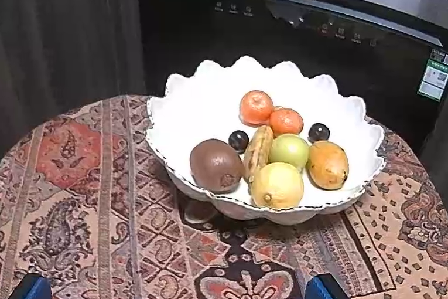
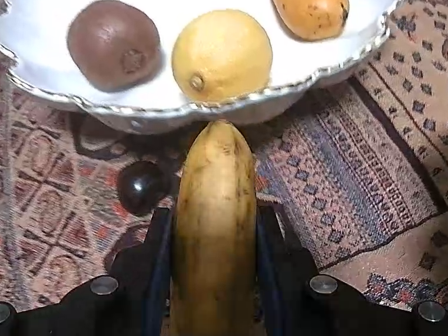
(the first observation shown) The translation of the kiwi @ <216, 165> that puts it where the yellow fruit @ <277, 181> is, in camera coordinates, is 6 centimetres to the right, 2 centimetres down and 4 centimetres back.
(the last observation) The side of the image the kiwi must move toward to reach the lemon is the right.
